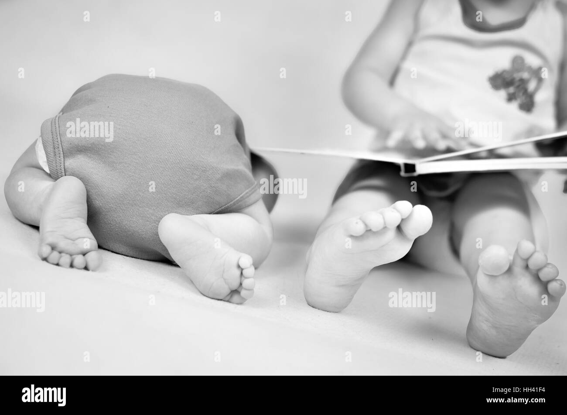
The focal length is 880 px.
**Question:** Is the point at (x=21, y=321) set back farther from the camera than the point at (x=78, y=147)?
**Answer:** No.

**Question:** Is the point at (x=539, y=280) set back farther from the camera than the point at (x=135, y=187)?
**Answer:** No.

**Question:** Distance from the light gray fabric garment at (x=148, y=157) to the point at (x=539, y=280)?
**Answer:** 41.7 cm.

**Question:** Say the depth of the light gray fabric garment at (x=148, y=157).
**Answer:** 93.1 cm.

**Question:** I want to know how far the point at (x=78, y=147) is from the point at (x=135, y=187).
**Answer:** 7.4 cm.

